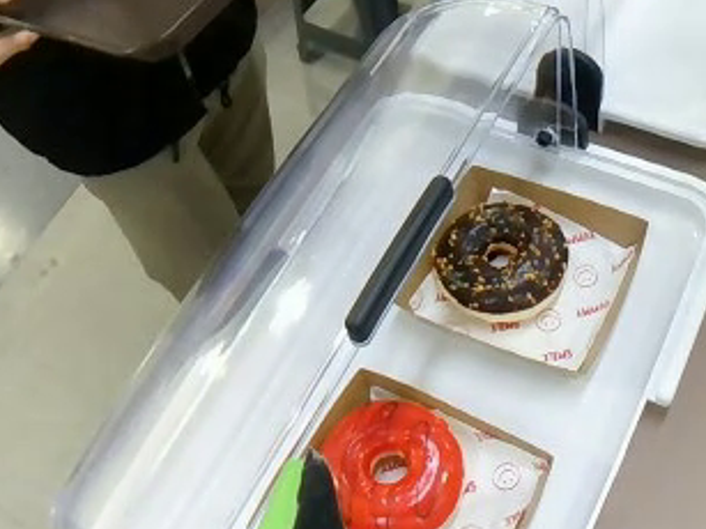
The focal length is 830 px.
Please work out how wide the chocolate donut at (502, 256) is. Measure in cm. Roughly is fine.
10
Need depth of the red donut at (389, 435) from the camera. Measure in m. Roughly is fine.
0.51
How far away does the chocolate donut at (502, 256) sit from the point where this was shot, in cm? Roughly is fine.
60
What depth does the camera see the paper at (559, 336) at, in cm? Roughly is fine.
57
